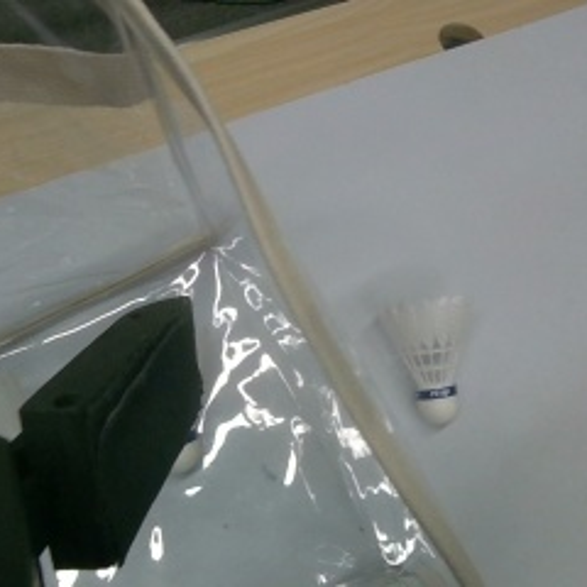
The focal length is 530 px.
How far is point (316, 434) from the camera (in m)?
0.33
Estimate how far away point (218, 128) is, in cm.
14.2
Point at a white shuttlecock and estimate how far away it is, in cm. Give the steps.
Pixel: (424, 324)
Endpoints: (425, 302), (425, 419)
Size in the image = 419 − 302 = 117 px
Actual size ≈ 7.4 cm
Depth = focal length × actual size ÷ size in the image = 530 × 7.4 ÷ 117 = 33.5 cm
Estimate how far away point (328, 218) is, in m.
0.39
